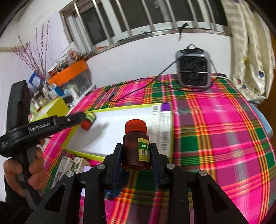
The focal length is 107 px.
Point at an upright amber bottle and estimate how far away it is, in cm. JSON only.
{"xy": [136, 146], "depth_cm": 10.4}
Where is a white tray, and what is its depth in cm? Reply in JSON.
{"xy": [121, 131], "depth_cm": 26.6}
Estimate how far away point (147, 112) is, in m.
0.276
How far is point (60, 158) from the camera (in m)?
0.256
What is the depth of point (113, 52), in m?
0.580
